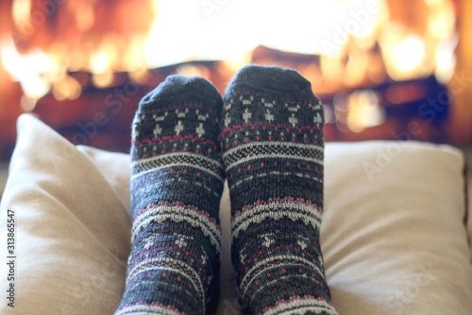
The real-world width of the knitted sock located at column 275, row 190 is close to 9 cm.
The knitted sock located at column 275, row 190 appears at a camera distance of 79 cm.
